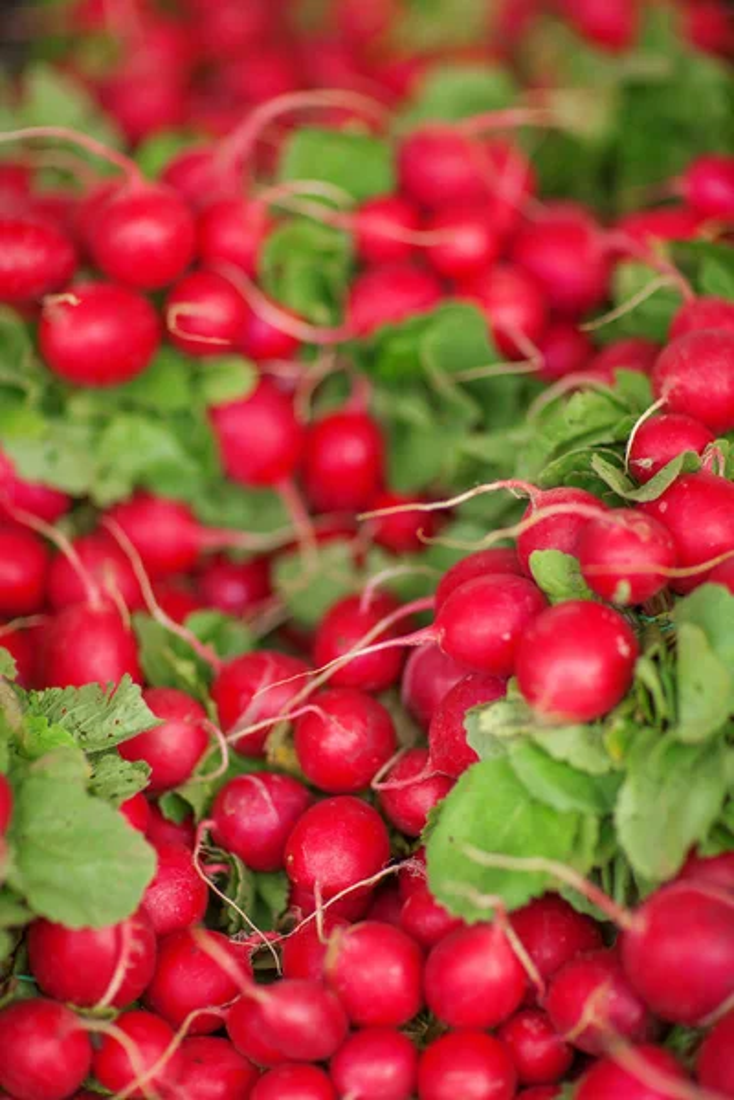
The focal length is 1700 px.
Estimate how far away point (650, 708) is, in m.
0.412
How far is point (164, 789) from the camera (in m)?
0.479
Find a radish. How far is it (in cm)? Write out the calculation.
Position in the image: (92, 961)
Endpoints: (30, 961), (155, 961)
Size in pixels = 155 − 30 = 125 px
True size ≈ 3.0 cm
Distance from the camera = focal length × true size / size in pixels = 1700 × 3.0 / 125 = 40.8 cm
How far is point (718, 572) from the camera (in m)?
0.418
